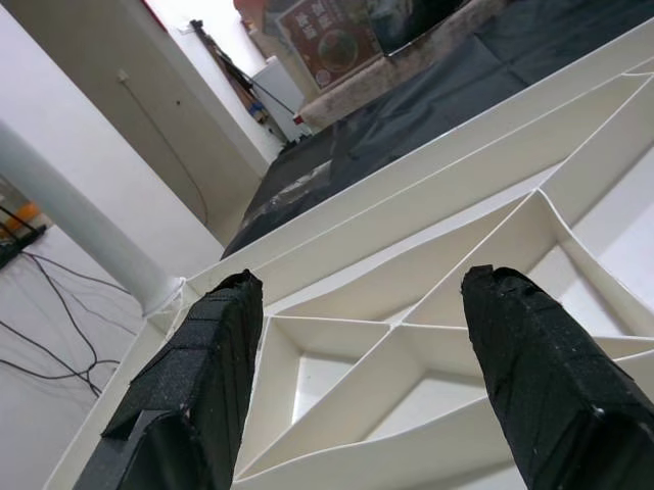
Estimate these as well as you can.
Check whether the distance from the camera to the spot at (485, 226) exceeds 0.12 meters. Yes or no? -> yes
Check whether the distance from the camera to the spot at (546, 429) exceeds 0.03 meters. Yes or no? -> yes
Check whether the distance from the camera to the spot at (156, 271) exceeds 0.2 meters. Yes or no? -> yes
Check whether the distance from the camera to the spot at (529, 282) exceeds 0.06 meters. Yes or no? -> yes
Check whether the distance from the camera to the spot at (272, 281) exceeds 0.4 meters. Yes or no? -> no
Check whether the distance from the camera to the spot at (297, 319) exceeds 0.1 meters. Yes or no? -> yes
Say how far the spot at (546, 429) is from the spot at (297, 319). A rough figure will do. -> 0.17 meters
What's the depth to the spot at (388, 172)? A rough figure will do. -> 0.29 meters
